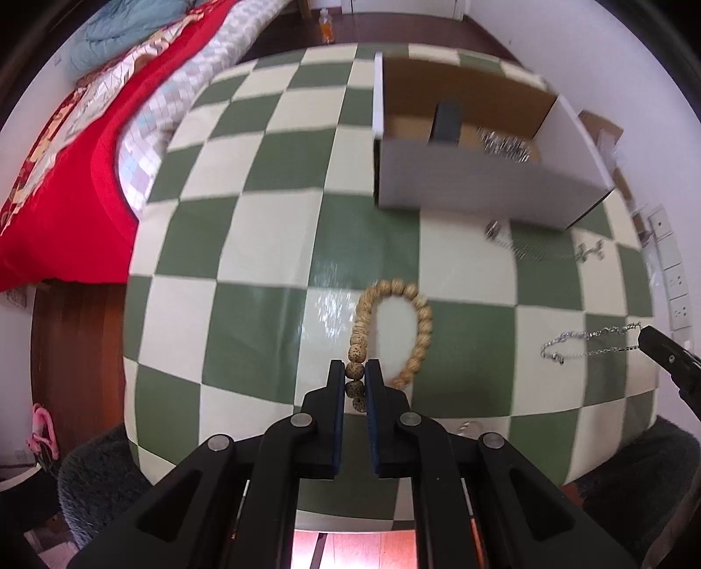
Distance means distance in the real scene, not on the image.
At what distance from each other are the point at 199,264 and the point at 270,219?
0.07m

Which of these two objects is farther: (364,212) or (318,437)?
(364,212)

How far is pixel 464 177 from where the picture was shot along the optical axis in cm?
15.8

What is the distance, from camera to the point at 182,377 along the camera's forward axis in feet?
0.56

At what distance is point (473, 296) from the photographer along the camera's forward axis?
174 millimetres

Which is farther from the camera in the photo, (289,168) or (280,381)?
(289,168)

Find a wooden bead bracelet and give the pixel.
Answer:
[394,324]

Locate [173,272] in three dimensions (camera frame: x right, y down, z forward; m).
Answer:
(-0.154, -0.021, 0.194)

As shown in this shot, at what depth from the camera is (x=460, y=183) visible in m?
0.16

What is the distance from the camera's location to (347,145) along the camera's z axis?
8.37 inches

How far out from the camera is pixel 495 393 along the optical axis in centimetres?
15.7

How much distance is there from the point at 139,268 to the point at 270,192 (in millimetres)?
149

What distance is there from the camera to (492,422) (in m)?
0.15

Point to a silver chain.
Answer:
(508, 145)

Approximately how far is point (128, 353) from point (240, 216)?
165mm

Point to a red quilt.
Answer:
[66,175]

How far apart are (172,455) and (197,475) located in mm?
176

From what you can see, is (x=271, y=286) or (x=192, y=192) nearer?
(x=271, y=286)

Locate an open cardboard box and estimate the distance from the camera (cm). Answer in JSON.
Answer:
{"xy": [473, 153], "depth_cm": 13.4}

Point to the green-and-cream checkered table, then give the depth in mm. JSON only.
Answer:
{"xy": [246, 272], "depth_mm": 189}

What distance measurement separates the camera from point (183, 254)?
7.75 inches

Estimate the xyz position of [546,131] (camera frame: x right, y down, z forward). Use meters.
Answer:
(0.191, -0.163, 0.174)
